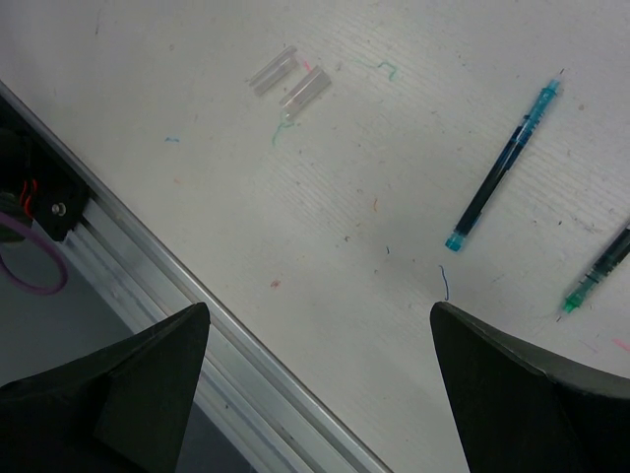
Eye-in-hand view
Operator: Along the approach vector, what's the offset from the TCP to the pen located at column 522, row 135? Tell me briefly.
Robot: The pen located at column 522, row 135: 115 mm.
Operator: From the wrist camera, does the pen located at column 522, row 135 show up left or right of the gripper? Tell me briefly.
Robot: Right.
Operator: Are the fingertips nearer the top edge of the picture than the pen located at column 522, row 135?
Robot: No.
